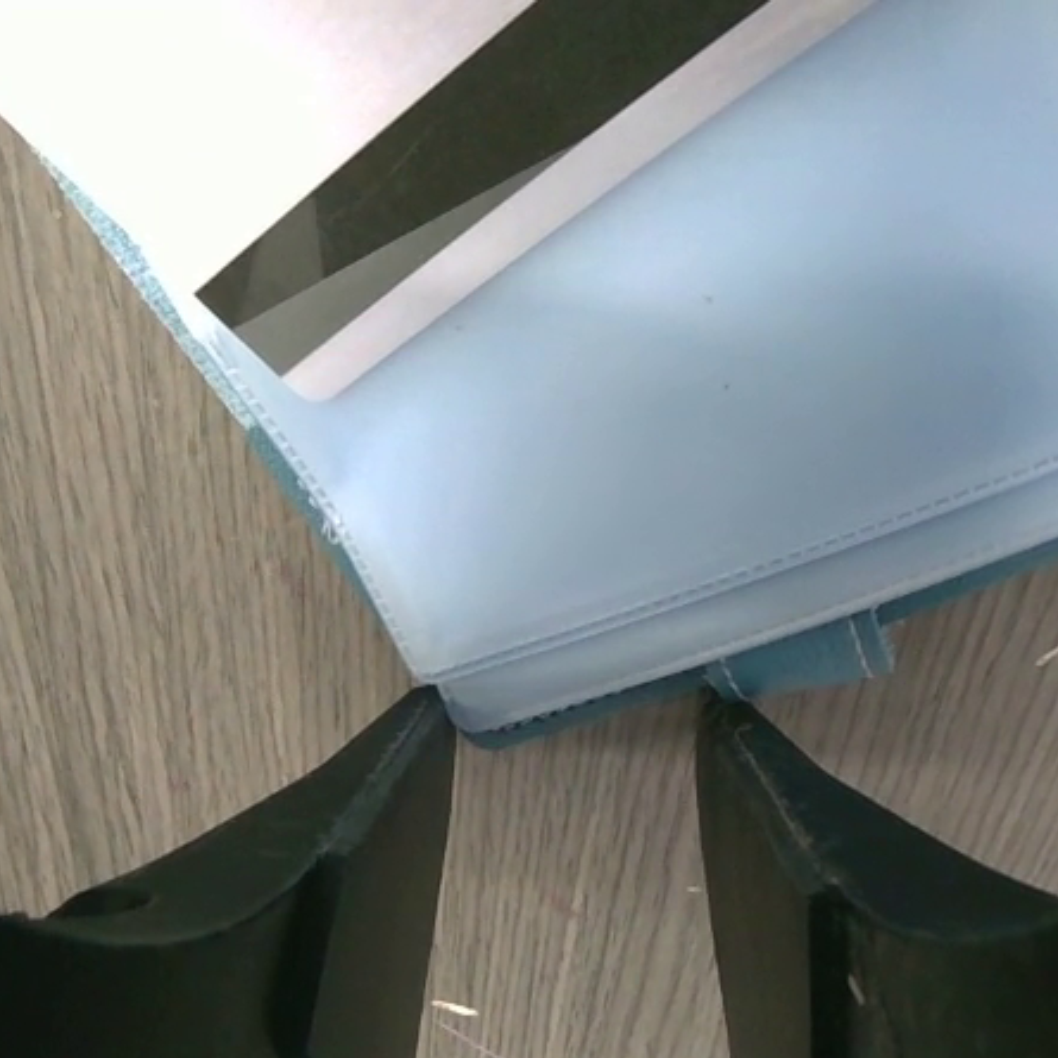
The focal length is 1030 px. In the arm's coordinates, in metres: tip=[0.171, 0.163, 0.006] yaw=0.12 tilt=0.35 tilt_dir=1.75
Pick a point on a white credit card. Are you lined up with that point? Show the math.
White credit card: at (331, 148)
Spot straight below the gripper: (568, 703)
Gap right in the picture: about -0.022 m
Gap up in the picture: about 0.077 m
Picture right, in the arm's axes = (cos(yaw), sin(yaw)) = (cos(0.12), sin(0.12)) = (0.993, 0.120)
Picture up, in the arm's axes = (-sin(yaw), cos(yaw)) = (-0.120, 0.993)
Move = gap right * picture right + gap up * picture up = -0.022 * (0.993, 0.120) + 0.077 * (-0.120, 0.993) = (-0.031, 0.074) m
New position = tip + move = (0.171, 0.163) + (-0.031, 0.074) = (0.140, 0.237) m
Distance to move = sqrt((-0.031)^2 + 0.074^2) = 0.080 m
Lined up (within 0.02 m)? 0.080 >= 0.02, so no
